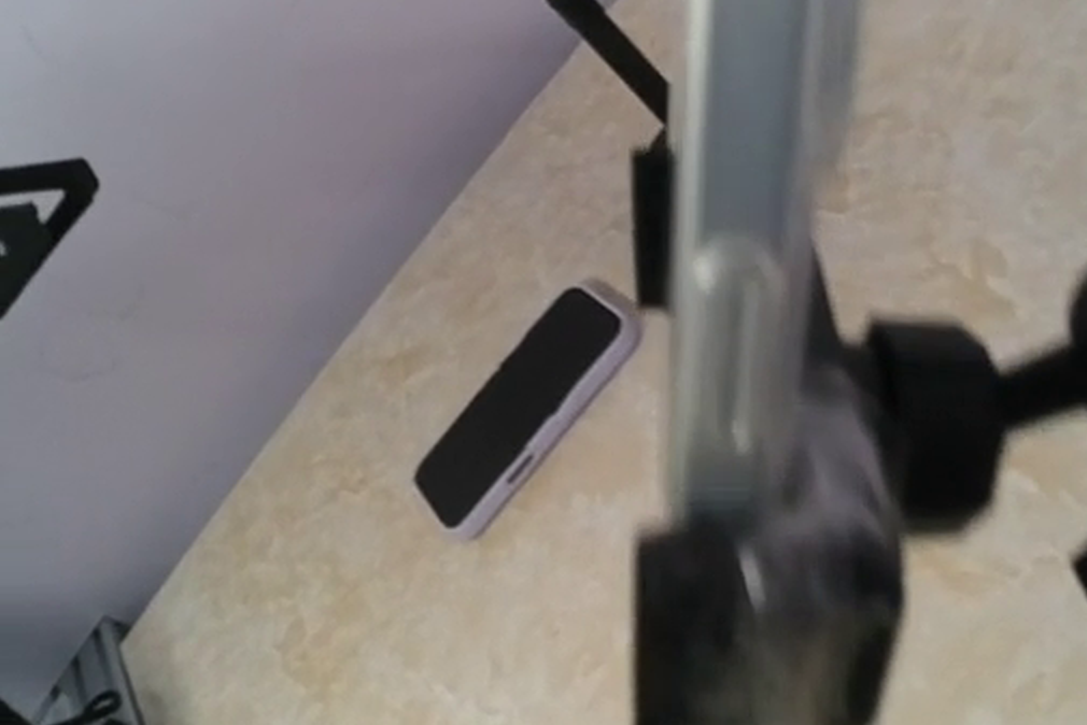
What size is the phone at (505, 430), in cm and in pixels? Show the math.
True span ~ 15.6 cm
Edges: (437, 514), (618, 295)
Apparent span = sqrt((618 - 437)**2 + (514 - 295)**2) = 284 px
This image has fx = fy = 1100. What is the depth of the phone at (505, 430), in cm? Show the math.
Depth = focal length * true span / apparent span = 1100 * 15.6 / 284 = 60.4 cm
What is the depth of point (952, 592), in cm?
39.1
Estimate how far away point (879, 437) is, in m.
0.109
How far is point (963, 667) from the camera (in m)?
0.370
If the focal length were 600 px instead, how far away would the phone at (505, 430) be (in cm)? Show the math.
Depth = focal length * true span / apparent span = 600 * 15.6 / 284 = 33.0 cm
